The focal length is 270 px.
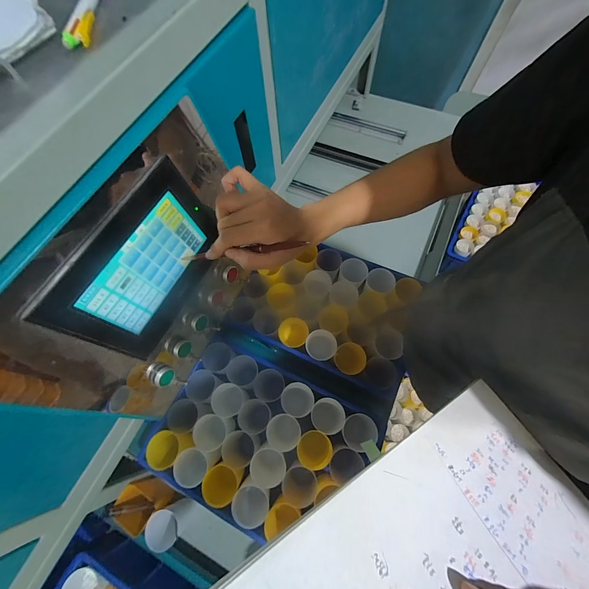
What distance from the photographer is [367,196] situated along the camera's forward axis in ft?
1.105

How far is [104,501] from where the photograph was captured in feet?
1.596

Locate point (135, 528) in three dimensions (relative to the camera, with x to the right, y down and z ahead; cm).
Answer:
(-31.0, 45.6, 53.1)

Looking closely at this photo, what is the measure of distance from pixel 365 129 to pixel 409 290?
0.711 m

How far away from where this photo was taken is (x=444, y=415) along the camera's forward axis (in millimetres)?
234

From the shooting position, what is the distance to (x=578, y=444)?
0.200 meters

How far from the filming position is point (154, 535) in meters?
0.503

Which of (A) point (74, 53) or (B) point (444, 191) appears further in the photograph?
(B) point (444, 191)

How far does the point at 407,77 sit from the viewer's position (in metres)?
1.125

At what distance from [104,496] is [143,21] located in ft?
2.282

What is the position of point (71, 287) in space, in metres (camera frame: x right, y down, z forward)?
(-0.207, -0.007, 0.253)

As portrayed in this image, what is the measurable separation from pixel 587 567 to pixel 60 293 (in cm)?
46.1

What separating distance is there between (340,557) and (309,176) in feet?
3.023

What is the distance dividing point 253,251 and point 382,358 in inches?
15.23

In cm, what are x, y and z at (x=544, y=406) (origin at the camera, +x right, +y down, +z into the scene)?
(20.9, 9.4, 22.8)

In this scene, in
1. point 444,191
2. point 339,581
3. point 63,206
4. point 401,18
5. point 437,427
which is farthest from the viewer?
point 401,18

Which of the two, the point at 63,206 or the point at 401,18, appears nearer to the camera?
the point at 63,206

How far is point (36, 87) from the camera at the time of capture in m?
0.250

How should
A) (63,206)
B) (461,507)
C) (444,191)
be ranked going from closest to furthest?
(461,507)
(63,206)
(444,191)

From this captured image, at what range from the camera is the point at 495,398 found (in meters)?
0.262

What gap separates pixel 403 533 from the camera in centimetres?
17.4

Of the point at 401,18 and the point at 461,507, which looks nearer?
the point at 461,507

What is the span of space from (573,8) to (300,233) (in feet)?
4.781
